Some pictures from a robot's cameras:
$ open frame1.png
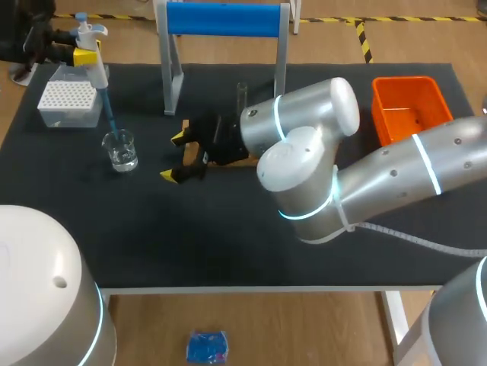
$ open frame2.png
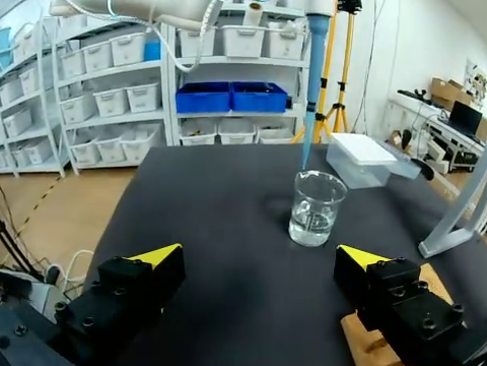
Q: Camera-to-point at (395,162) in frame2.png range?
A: 1 ft.
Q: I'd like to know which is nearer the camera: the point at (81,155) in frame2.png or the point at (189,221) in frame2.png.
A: The point at (189,221) in frame2.png.
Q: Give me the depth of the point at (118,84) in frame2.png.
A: 6 ft.
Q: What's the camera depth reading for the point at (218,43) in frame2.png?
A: 5 ft.
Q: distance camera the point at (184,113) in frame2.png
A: 5 ft.
